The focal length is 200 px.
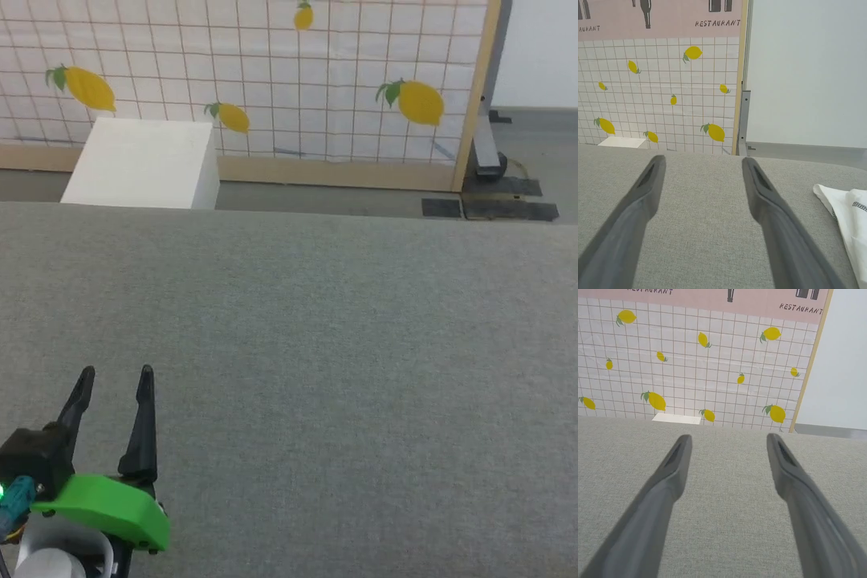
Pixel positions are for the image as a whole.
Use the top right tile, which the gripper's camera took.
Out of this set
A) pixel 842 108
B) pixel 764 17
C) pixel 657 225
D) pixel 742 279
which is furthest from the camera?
pixel 842 108

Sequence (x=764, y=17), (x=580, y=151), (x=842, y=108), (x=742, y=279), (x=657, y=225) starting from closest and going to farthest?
(x=742, y=279) → (x=657, y=225) → (x=580, y=151) → (x=764, y=17) → (x=842, y=108)

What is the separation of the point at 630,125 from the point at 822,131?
101.8 cm

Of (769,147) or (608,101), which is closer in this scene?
(608,101)

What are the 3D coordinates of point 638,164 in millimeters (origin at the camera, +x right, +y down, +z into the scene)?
(-175, 43, 397)

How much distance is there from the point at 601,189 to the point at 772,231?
33.2 centimetres

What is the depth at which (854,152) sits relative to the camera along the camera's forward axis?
116.3cm

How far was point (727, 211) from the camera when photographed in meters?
0.293

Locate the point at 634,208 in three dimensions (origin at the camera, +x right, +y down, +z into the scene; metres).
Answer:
(-0.033, 0.024, 0.070)

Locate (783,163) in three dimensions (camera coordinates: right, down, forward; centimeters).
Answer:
(13.1, 4.2, 44.6)

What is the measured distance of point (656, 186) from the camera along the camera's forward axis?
0.086 metres

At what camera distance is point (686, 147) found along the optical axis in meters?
1.006

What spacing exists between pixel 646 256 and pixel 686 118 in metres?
0.777

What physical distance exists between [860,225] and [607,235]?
0.956 ft

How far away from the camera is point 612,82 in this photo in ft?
2.917

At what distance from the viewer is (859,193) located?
0.310 meters

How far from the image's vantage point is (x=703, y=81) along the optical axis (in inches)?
34.06

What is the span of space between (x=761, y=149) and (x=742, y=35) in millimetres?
638

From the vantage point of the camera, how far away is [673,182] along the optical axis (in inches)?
13.70

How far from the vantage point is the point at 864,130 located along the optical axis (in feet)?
3.611

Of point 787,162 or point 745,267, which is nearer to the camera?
point 745,267

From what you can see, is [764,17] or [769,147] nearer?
[764,17]

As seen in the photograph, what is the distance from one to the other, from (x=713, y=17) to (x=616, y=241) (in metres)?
0.874
